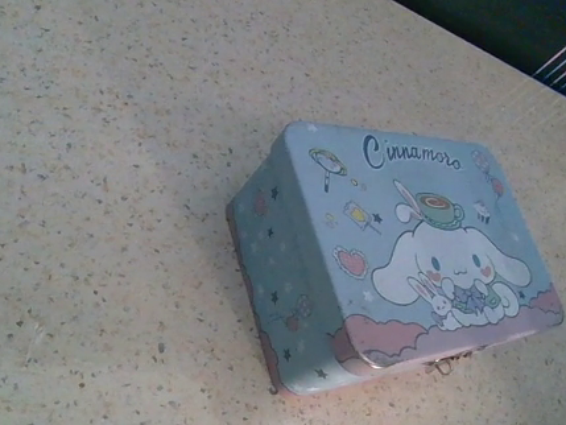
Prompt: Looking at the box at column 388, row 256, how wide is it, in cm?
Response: 13.0 centimeters.

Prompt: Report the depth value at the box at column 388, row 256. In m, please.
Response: 0.251 meters.

